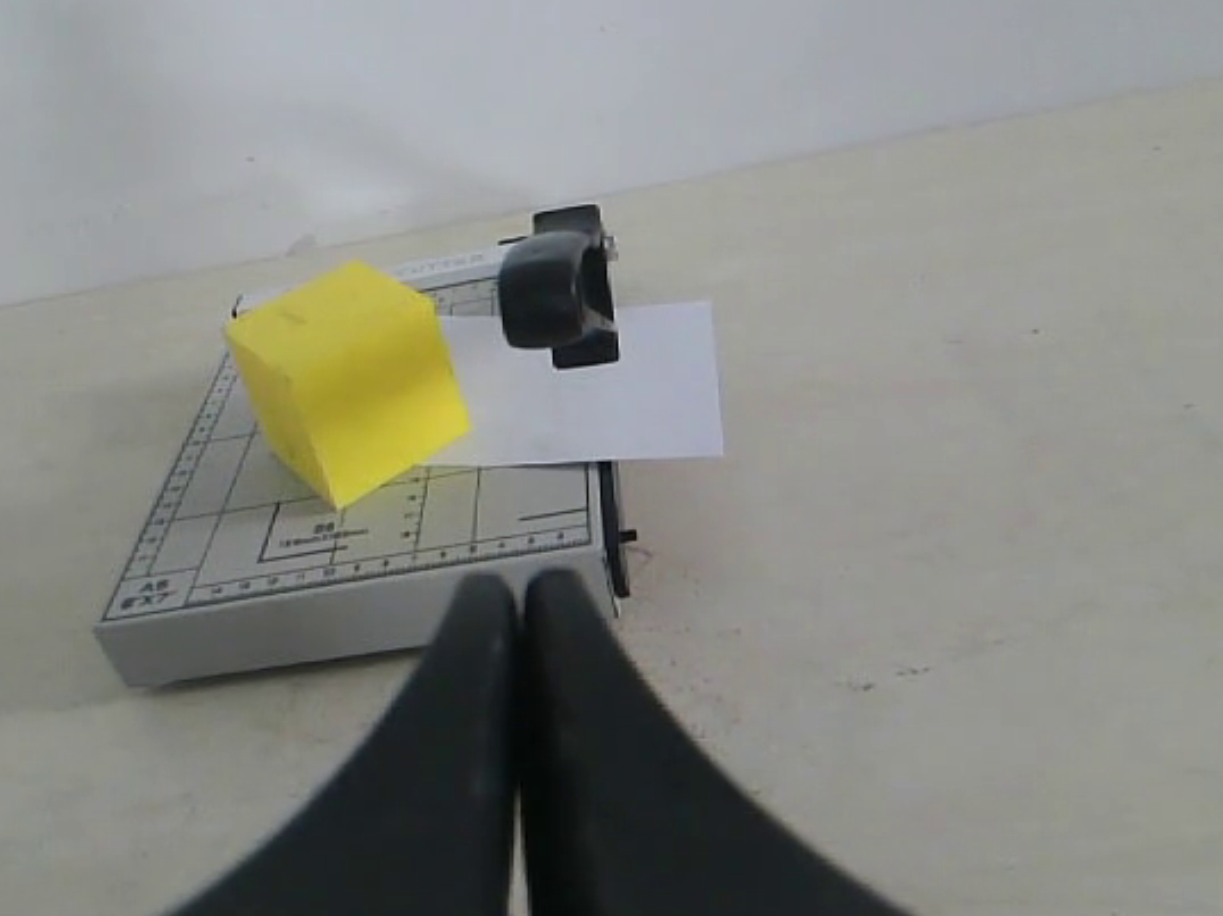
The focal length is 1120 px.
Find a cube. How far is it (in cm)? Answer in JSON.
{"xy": [342, 360], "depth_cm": 38.9}
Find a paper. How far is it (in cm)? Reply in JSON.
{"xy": [646, 405], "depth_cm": 41.9}
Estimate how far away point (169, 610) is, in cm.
38.5
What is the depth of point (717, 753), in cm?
33.2
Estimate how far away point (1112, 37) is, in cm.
62.5
